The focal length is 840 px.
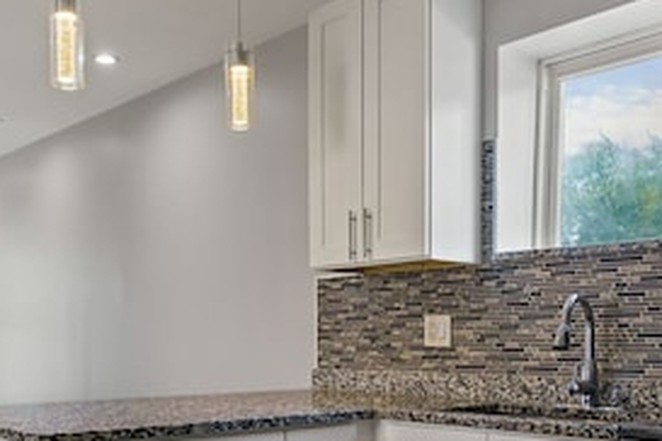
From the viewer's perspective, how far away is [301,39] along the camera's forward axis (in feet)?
12.9

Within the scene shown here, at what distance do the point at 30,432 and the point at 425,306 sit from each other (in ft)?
5.60

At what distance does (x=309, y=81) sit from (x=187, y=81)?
1.30m

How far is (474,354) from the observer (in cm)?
301

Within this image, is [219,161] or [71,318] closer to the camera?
[219,161]

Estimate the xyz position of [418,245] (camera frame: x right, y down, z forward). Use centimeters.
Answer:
(29, 9, 290)

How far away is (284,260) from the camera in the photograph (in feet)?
12.8

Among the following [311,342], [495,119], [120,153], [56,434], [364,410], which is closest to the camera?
[56,434]

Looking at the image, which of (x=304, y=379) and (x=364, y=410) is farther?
(x=304, y=379)

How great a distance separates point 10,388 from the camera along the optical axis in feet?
20.2

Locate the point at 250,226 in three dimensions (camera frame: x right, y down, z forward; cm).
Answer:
(-40, 4, 411)

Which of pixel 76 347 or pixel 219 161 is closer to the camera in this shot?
pixel 219 161

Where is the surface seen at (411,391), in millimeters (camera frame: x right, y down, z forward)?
(301, 656, 3186)

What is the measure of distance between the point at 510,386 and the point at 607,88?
42.4 inches

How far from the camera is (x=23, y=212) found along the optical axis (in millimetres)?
6121

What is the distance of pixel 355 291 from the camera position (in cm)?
348

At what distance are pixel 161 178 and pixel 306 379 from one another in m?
1.69

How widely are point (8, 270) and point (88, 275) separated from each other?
1312mm

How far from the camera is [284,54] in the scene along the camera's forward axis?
13.1 feet

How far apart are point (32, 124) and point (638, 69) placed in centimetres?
398

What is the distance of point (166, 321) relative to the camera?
4.63 meters

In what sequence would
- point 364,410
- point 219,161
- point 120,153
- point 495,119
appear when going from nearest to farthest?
point 364,410 < point 495,119 < point 219,161 < point 120,153

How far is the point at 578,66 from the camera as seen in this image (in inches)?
124
